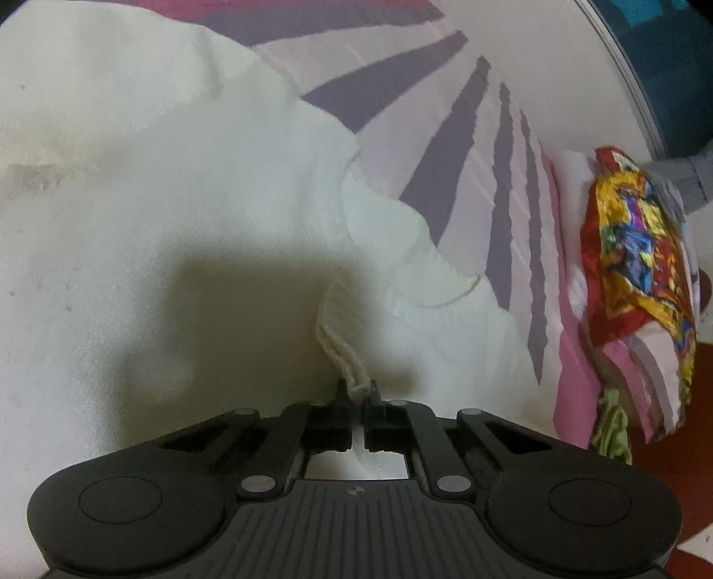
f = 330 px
> Which object lies further away from the lens, pixel (460,398) or pixel (530,559)?
A) pixel (530,559)
B) pixel (460,398)
B) pixel (460,398)
> Which one is less deep in the scene, pixel (153,252) or pixel (305,345)?
A) pixel (153,252)
B) pixel (305,345)
A) pixel (153,252)
> In the actual world, pixel (530,559) is how far from pixel (153,252)?
A) 3 cm
B) 15 cm
C) 7 cm
B) 15 cm
> Estimate the distance between the camera and pixel (197,340).
A) 20 cm
B) 12 cm
C) 34 cm
B) 12 cm
> Is it pixel (239,387) or pixel (462,230) that's farther from the camera?
A) pixel (462,230)
B) pixel (239,387)
A) pixel (462,230)
